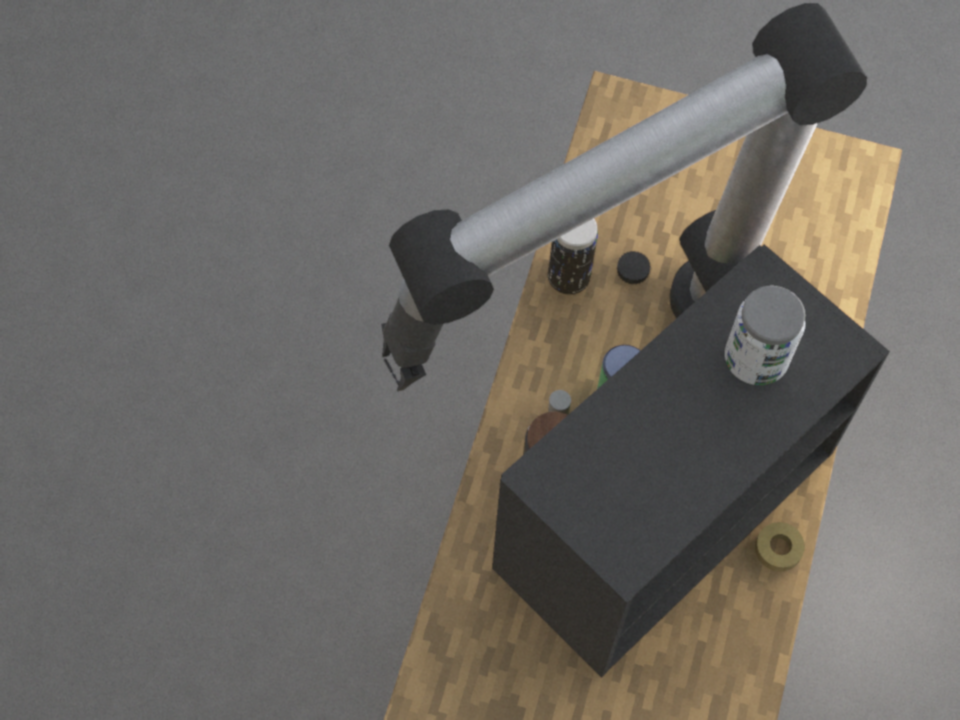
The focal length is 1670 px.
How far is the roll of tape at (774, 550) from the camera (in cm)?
247.0
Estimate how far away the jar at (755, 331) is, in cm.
199.9
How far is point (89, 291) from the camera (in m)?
3.285
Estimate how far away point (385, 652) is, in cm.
298.3
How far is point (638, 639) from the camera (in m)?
2.304
